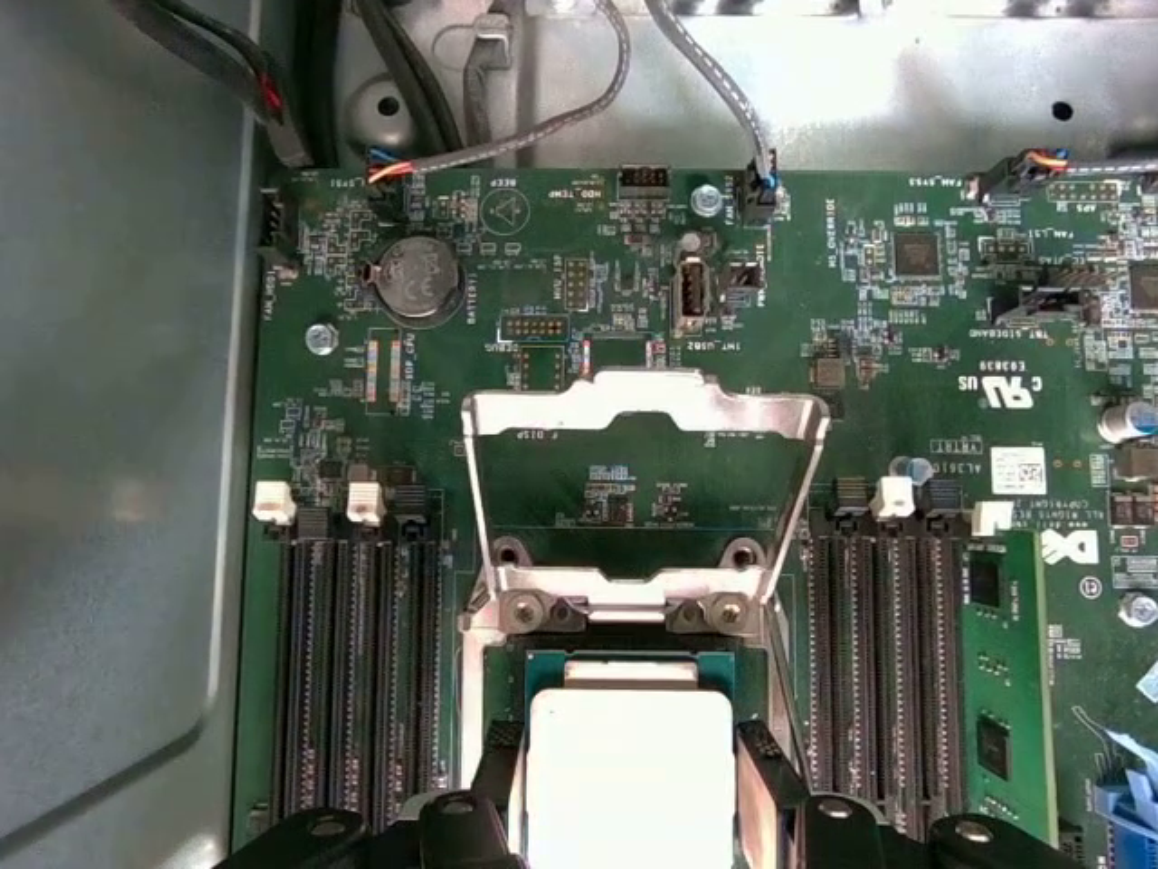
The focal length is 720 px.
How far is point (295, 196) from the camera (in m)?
0.180
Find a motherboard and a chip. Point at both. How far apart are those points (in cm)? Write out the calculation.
Motherboard: at (967, 611), depth ≈ 16.0 cm
Chip: at (990, 734), depth ≈ 15.0 cm
Offset in the image plane ≈ 2.4 cm
Depth offset = 16.0 - 15.0 = 1.0 cm
Distance = √(offset in the image plane² + depth offset²) = √(2.4² + 1.0²) = 2.6 cm
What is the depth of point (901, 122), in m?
0.195
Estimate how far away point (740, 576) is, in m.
0.156
